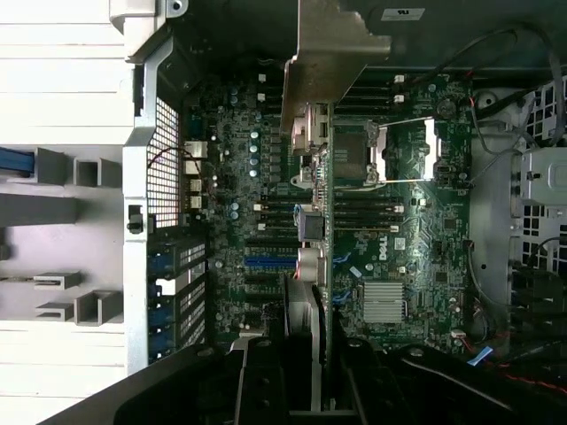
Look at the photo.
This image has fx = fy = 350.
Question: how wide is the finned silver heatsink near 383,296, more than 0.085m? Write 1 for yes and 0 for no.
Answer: 0

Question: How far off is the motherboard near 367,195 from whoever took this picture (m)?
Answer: 0.378

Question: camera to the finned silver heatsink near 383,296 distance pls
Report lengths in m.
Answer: 0.376

